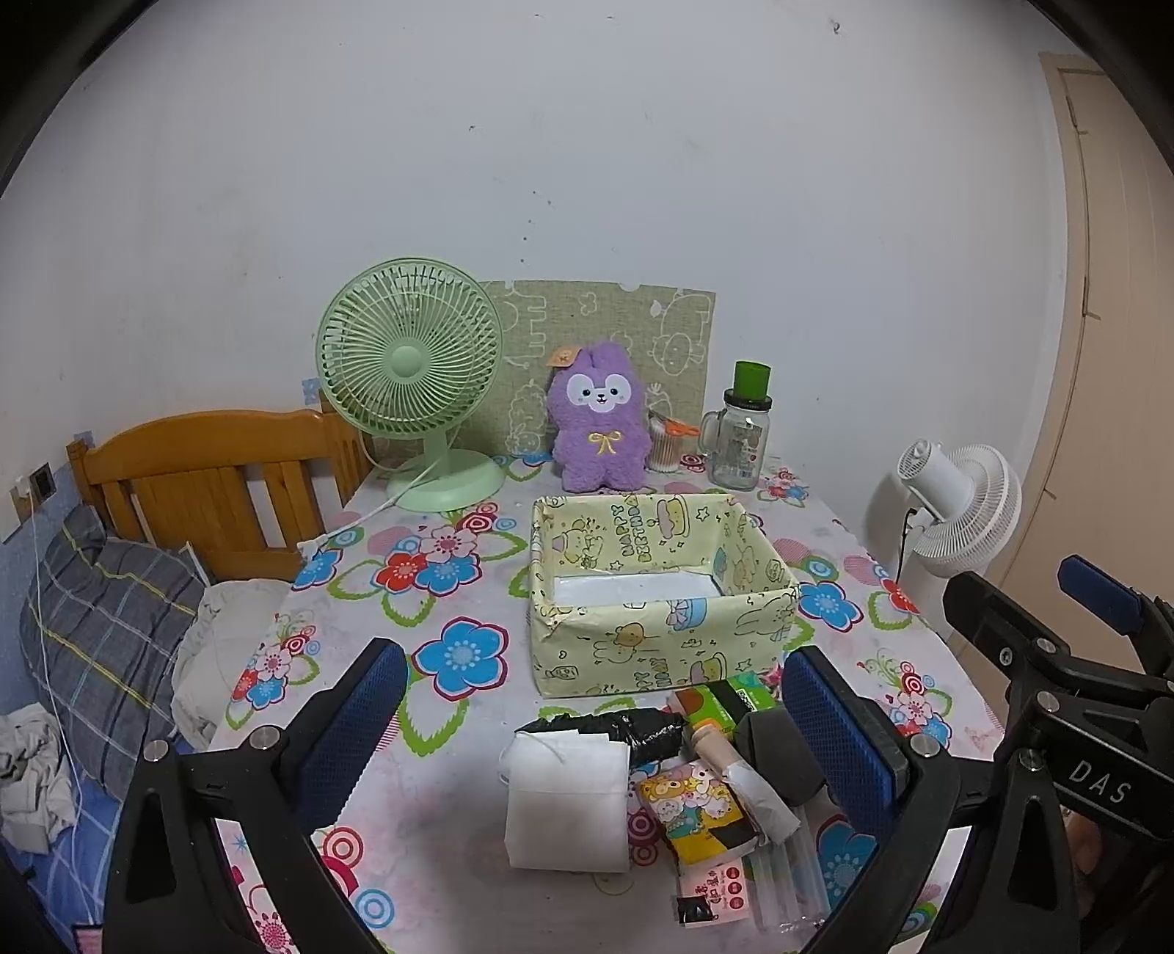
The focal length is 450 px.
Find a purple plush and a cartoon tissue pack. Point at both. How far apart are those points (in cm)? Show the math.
Purple plush: at (599, 421), depth ≈ 60.9 cm
Cartoon tissue pack: at (698, 815), depth ≈ 21.8 cm
Offset in the image plane ≈ 30.9 cm
Depth offset = 60.9 − 21.8 = 39.1 cm
Straight-line distance = √(offset in the image plane² + depth offset²) = √(30.9² + 39.1²) = 49.8 cm
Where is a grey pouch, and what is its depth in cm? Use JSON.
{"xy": [782, 756], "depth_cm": 24.5}
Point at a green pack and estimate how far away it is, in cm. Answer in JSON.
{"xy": [723, 701], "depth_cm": 30.4}
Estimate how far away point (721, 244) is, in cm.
59.9
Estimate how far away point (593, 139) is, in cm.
49.9
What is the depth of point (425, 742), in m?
0.288
